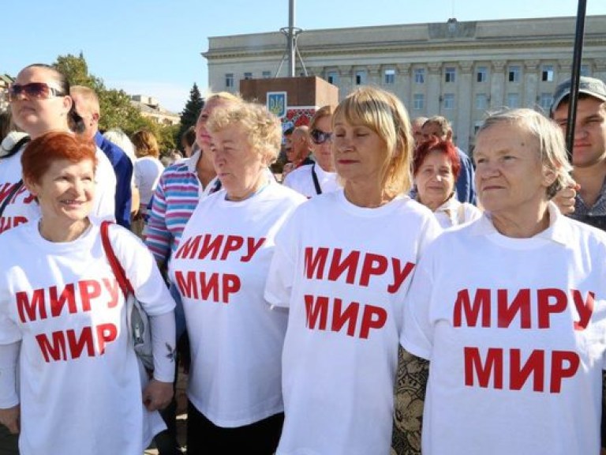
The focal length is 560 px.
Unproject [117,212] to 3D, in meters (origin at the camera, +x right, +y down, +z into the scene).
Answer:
(-1.17, -0.10, 3.52)

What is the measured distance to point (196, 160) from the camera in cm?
338

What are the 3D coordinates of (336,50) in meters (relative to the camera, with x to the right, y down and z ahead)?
(3.68, -19.45, 61.19)

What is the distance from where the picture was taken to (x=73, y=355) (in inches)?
85.0

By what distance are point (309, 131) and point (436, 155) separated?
1.44m

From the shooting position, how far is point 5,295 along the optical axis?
212 centimetres

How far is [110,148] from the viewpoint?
3736 millimetres

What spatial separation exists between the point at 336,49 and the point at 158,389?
204ft

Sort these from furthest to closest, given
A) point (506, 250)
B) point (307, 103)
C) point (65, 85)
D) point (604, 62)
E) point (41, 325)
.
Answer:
1. point (604, 62)
2. point (307, 103)
3. point (65, 85)
4. point (41, 325)
5. point (506, 250)

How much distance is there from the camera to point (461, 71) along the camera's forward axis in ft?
195

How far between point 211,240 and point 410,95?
61.5m

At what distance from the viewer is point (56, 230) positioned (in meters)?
2.23

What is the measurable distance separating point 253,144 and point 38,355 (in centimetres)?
125

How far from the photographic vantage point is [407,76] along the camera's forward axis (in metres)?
60.9

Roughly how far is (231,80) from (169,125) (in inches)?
346

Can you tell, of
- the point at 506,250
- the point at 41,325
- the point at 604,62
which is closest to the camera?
the point at 506,250

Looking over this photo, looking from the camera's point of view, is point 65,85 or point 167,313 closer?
point 167,313

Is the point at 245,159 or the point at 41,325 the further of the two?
the point at 245,159

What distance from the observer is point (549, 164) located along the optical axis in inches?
70.2

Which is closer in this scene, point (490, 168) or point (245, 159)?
point (490, 168)

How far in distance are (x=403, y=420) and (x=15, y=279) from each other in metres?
1.54

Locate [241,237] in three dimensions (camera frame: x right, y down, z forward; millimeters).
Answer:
(-267, 43, 2436)

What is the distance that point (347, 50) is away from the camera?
2408 inches
